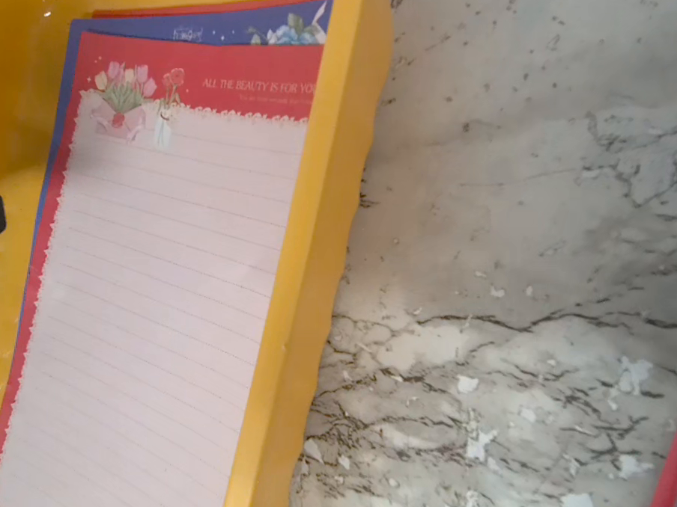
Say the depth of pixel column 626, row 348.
16.7 cm
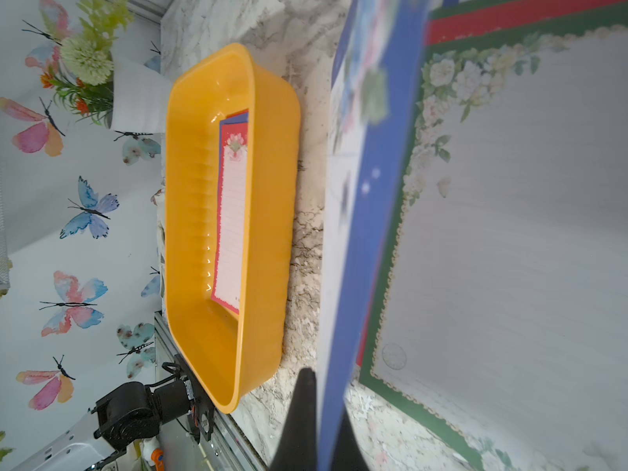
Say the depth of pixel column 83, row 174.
61.6 cm
